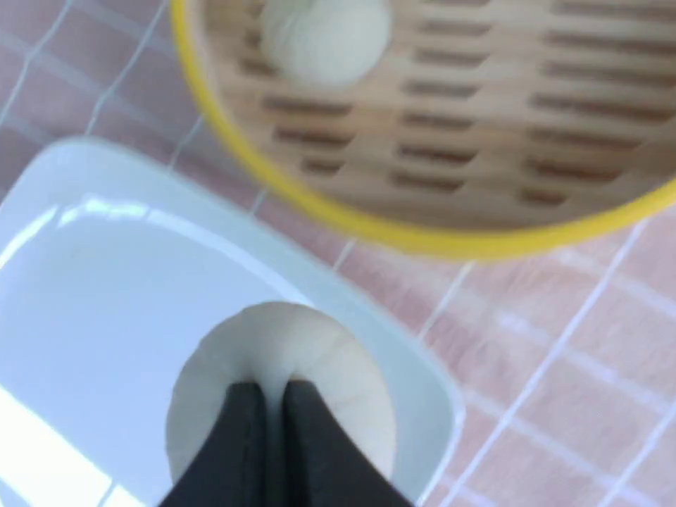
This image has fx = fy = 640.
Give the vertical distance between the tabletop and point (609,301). Its height is 0.0 inches.
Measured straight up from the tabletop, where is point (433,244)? It's 2.6 inches up.
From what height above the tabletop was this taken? It's 12.1 inches up.
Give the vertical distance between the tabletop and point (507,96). Its height is 1.0 inches.
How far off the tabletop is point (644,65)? It's 1.1 inches up.
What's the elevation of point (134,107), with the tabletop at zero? Its height is 0.0 inches.
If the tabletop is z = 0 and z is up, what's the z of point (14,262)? Its height is 0.7 inches.
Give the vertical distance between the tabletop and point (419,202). It's 1.1 inches up.
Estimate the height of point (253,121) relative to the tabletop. Its height is 1.1 inches.
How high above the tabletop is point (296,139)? It's 1.0 inches up.
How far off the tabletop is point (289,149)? It's 1.0 inches up.
